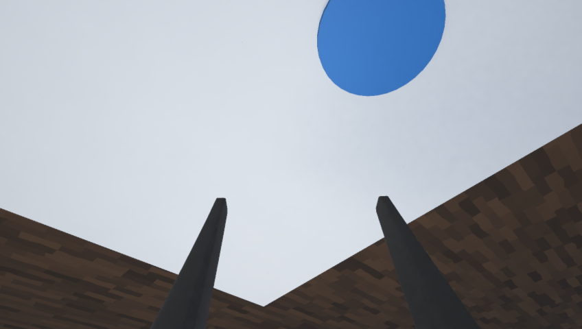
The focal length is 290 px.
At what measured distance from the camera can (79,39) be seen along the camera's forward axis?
0.672 feet

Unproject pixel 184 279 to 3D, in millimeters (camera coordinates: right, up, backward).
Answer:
(-37, -41, -103)

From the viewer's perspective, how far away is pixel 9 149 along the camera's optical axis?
0.844 feet

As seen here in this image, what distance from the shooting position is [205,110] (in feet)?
0.805

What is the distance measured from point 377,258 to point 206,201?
1.448 m

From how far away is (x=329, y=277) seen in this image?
1.662 metres

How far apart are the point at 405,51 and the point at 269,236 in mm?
248

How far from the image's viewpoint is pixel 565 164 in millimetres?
1215

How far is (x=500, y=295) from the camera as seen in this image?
1.933m

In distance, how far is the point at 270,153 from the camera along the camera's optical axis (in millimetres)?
277

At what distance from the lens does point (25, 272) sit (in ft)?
4.784

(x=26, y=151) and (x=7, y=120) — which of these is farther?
(x=26, y=151)

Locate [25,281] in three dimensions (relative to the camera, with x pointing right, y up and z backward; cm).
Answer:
(-136.5, -60.1, -150.6)

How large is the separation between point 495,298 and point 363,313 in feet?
2.911

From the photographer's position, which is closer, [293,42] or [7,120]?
[293,42]

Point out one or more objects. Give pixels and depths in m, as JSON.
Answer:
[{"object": "coaster", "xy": [378, 42], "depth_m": 0.215}]

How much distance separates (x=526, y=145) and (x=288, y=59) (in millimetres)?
252

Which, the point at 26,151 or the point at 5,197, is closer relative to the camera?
the point at 26,151
